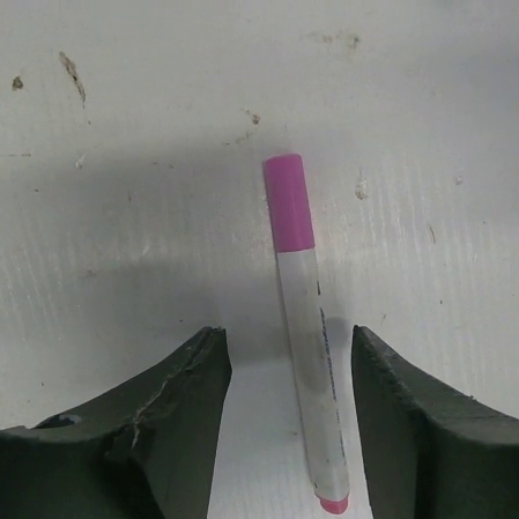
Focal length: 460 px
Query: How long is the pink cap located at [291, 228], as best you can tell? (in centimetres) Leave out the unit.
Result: 3.0
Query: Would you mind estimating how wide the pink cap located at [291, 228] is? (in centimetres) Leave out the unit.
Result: 1.3
